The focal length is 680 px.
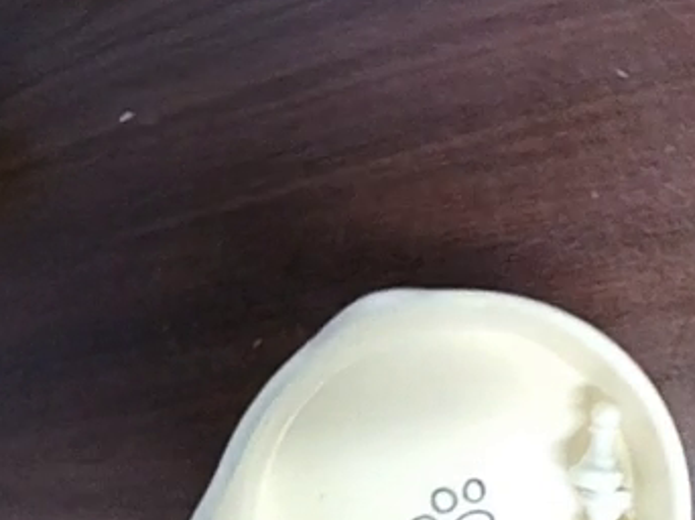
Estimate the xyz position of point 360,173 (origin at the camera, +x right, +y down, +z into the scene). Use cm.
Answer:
(0.4, -2.7, 21.6)

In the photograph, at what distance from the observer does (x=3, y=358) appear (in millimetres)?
215

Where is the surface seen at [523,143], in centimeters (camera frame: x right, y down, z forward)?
(5.7, -3.7, 21.3)

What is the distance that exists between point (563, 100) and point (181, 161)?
0.421 ft

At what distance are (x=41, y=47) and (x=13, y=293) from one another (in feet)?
0.308

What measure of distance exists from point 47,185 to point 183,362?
0.264 feet

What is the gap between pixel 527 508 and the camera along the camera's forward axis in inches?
7.36

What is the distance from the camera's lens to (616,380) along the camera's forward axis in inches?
6.84

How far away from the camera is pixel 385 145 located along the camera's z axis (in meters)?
0.216

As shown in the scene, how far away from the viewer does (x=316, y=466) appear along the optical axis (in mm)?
192

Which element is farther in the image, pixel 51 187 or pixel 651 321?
pixel 51 187

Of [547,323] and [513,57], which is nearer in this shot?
[547,323]

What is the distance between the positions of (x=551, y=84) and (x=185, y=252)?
5.21 inches

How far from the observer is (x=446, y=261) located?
0.210 meters

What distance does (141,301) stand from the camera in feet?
0.705

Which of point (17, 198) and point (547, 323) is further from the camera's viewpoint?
point (17, 198)

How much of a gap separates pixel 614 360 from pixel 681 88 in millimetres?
105

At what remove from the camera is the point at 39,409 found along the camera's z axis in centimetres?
21.2

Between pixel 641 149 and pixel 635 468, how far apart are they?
0.101 meters

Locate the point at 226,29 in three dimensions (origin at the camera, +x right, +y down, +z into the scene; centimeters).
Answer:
(-4.1, -8.1, 22.7)

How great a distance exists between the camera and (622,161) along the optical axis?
0.210 metres
